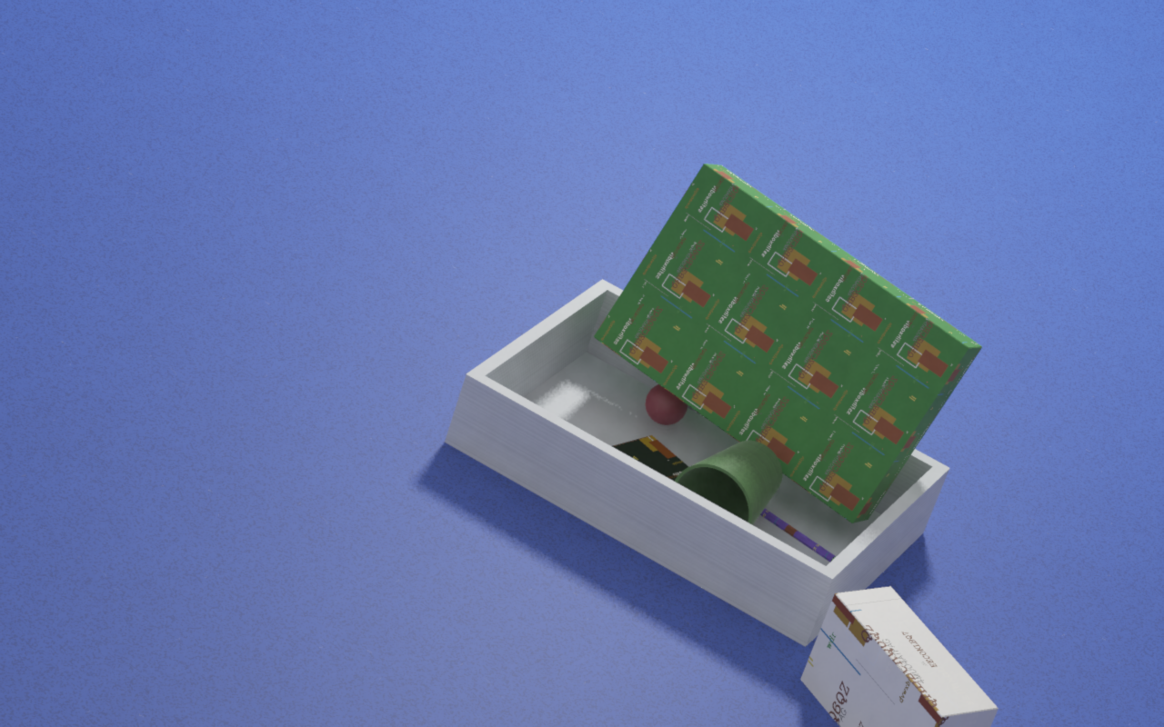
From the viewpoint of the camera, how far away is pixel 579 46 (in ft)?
13.108

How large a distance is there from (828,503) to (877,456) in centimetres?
6.3

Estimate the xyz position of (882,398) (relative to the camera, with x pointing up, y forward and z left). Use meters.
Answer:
(-0.032, 3.251, -0.271)

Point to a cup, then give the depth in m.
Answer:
(737, 479), 3.180 m

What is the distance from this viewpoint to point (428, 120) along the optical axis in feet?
12.307

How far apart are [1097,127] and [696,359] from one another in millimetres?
1054

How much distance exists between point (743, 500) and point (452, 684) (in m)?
0.436

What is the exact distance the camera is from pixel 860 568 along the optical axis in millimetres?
3180

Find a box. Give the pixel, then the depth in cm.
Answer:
(787, 342), 328.1 cm

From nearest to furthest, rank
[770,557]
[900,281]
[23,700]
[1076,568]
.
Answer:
1. [23,700]
2. [770,557]
3. [1076,568]
4. [900,281]

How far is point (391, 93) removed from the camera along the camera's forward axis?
3778 mm

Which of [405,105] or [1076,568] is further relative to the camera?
[405,105]

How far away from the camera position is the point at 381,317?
11.143ft

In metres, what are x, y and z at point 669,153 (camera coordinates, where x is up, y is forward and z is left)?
(0.224, 3.843, -0.093)

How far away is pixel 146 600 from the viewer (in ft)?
9.600

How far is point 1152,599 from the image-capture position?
11.040 feet

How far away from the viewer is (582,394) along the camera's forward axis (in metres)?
3.376

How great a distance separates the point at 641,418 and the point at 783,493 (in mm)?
153

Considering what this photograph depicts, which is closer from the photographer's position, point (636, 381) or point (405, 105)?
point (636, 381)
